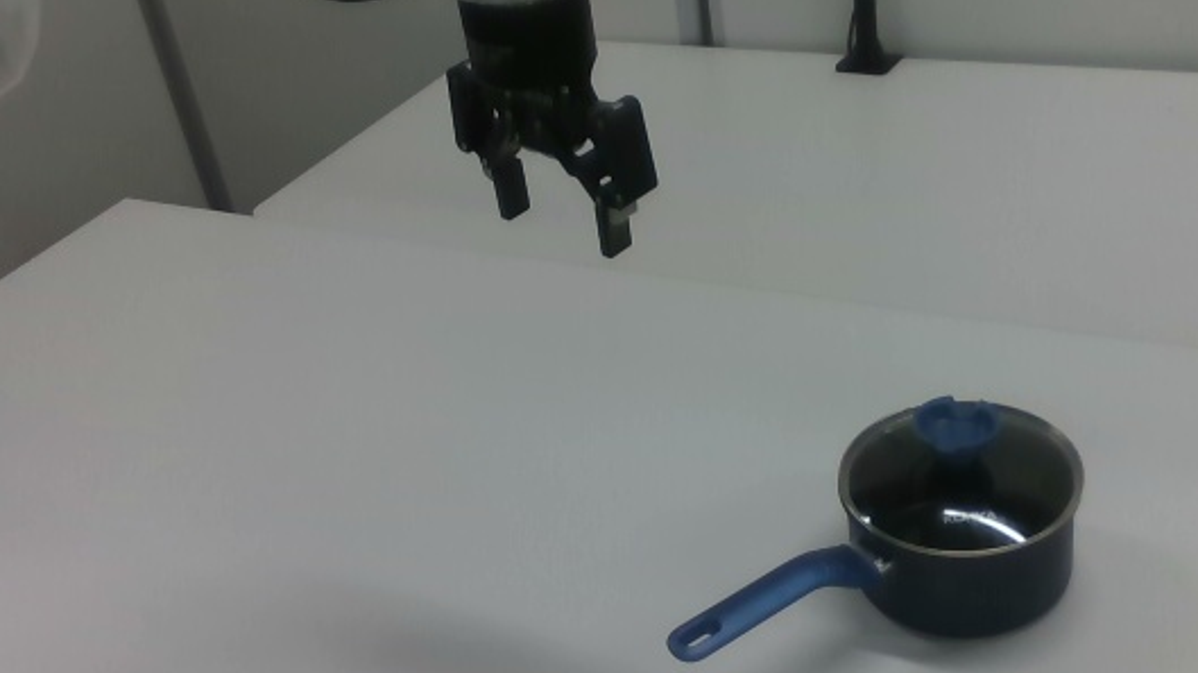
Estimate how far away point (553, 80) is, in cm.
78.2
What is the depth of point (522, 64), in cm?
77.4
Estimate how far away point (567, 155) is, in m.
0.81
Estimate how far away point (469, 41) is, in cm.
78.5
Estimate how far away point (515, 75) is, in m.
0.78
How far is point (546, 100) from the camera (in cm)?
80.6
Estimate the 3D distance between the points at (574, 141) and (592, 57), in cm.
5.0
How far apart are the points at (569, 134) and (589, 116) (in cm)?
1.9
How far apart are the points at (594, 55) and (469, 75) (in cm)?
9.5
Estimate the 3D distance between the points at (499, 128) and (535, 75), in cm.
7.1
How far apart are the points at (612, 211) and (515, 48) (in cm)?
11.5
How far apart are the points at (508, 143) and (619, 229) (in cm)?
9.4
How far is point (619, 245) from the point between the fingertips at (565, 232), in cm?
5.7
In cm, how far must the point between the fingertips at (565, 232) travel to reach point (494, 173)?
5.9
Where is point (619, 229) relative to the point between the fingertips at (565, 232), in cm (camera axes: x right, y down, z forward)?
3.7, 0.3, -4.8
